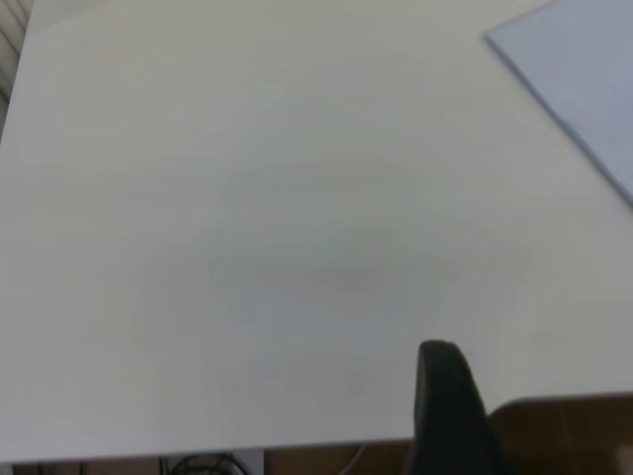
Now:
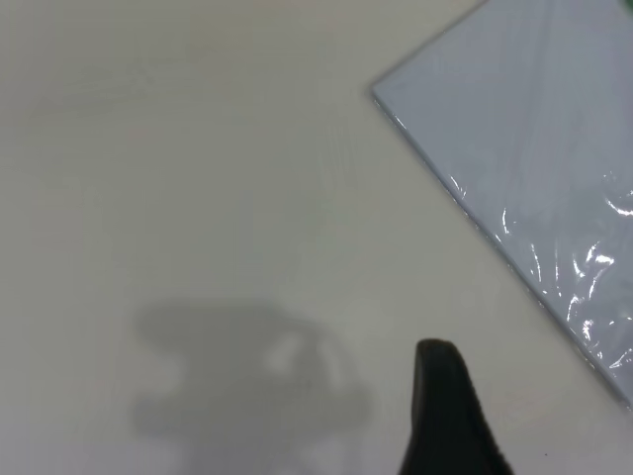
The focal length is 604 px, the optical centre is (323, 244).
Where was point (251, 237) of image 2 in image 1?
[379, 119]
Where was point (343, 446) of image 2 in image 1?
[433, 273]
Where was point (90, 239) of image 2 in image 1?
[263, 108]
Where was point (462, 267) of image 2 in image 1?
[552, 158]
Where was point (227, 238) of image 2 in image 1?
[361, 118]
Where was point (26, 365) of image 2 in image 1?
[203, 179]
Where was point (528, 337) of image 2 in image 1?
[610, 217]
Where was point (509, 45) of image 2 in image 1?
[603, 13]
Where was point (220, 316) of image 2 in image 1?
[346, 167]
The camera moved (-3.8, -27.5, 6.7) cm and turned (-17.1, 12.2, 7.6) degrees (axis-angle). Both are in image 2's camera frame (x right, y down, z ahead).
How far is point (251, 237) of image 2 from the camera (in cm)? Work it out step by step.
Same point in image 1: (379, 119)
Lens distortion: small
Corrected for the turn = (379, 119) rotated by (17.1, -12.2, -7.6) degrees = (216, -88)
Parallax in y = -88 − 237 = -325 px
Pixels from centre = -88 − 244 = -332 px
Depth = (focal length × move down − pixels from centre × move ahead) / parallax = (604 × (-27.5) − (-332) × 6.7) / (-325) = (-16610 − (-2224.4)) / (-325) = -14385.6 / (-325) = 44.3 cm
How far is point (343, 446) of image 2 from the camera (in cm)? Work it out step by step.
Same point in image 1: (433, 273)
Lens distortion: small
Corrected for the turn = (433, 273) rotated by (17.1, -12.2, -7.6) degrees = (295, 84)
Parallax in y = 84 − 446 = -362 px
Pixels from centre = 84 − 244 = -160 px
Depth = (focal length × move down − pixels from centre × move ahead) / parallax = (604 × (-27.5) − (-160) × 6.7) / (-362) = (-16610 − (-1072)) / (-362) = -15538 / (-362) = 42.9 cm
